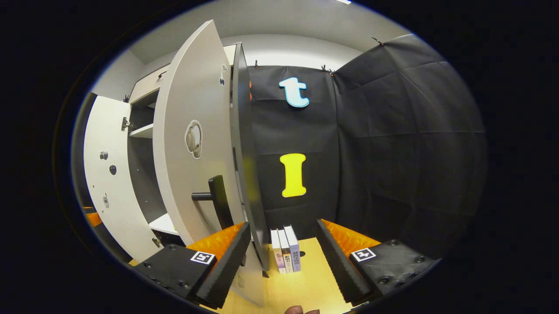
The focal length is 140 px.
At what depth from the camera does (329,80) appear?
39.90 inches

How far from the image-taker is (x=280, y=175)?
37.61 inches

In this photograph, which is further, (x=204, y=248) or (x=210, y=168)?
(x=210, y=168)

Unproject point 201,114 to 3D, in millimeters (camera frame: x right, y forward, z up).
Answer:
(-114, 170, 76)

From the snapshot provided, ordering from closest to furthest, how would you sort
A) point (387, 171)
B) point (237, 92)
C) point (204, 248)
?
point (204, 248) → point (237, 92) → point (387, 171)

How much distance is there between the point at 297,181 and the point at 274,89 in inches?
31.14

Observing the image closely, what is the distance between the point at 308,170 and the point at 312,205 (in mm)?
322

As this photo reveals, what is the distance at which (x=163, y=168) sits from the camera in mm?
90

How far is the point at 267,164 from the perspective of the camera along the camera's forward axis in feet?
3.07

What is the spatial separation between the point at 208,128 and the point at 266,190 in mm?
803

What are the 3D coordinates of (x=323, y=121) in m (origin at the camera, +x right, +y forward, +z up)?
(0.331, 1.000, 0.333)

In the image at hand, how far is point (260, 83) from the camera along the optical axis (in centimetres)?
90.0

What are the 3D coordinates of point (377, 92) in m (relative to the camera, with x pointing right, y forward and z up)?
(0.573, 0.585, 0.454)

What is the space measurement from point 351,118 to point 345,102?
17.2 centimetres

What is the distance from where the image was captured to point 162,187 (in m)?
0.09

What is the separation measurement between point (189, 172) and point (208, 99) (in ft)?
0.47

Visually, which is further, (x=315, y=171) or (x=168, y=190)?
(x=315, y=171)

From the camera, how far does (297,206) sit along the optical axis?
0.99 metres

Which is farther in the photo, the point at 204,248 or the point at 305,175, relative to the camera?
the point at 305,175

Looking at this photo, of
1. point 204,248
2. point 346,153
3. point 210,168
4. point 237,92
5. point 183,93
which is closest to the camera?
point 204,248

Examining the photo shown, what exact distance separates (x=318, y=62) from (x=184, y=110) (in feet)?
4.82

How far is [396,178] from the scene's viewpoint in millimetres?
540

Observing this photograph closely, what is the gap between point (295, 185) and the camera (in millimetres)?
978
